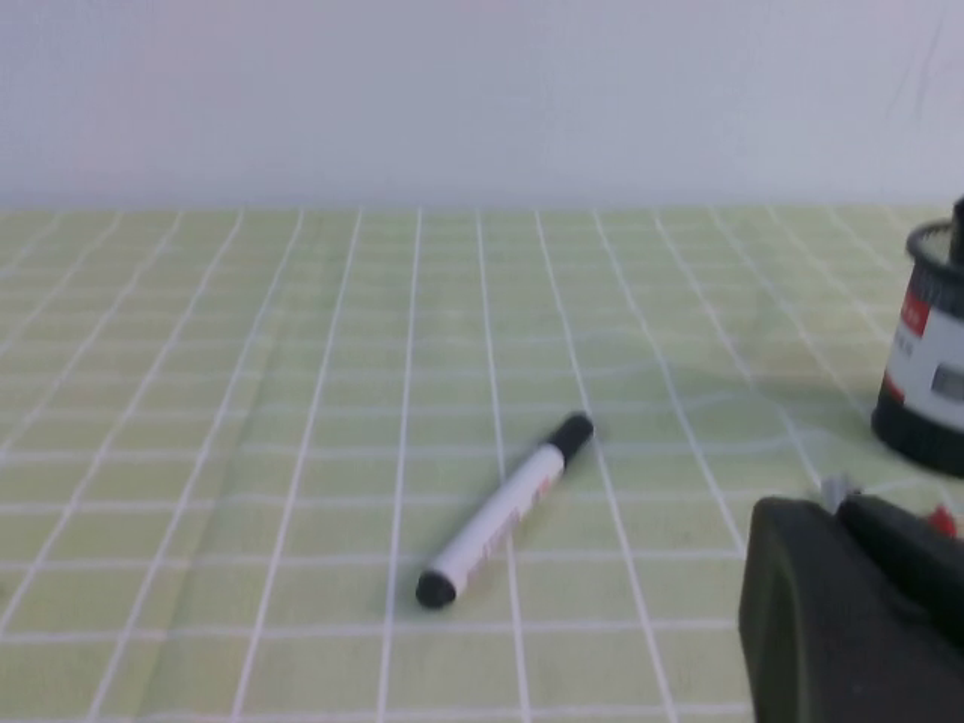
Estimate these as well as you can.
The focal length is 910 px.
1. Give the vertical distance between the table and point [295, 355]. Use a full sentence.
Measured up from the table, point [295, 355] is at 0 mm.
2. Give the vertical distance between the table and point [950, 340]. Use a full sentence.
Point [950, 340] is 64 mm above the table.
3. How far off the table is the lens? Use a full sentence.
The lens's height over the table is 250 mm.
